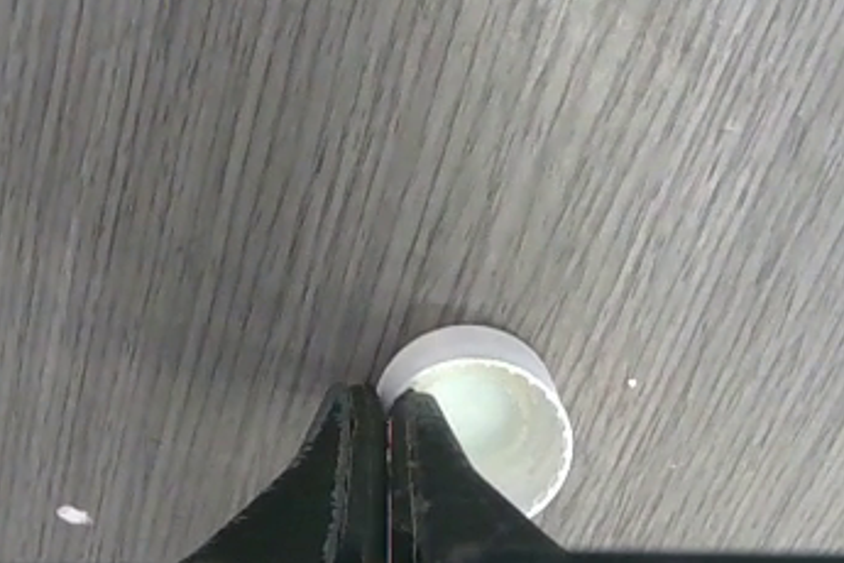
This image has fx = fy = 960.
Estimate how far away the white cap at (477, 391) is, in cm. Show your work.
True size ≈ 3.1 cm
Opposite edges: (414, 342), (568, 462)
Apparent size = √((568 − 414)² + (462 − 342)²) = 195 px
Distance = focal length × true size ÷ apparent size = 960 × 3.1 ÷ 195 = 15.3 cm
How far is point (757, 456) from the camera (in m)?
0.17
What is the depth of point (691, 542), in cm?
17.3
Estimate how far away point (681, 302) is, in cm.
15.3
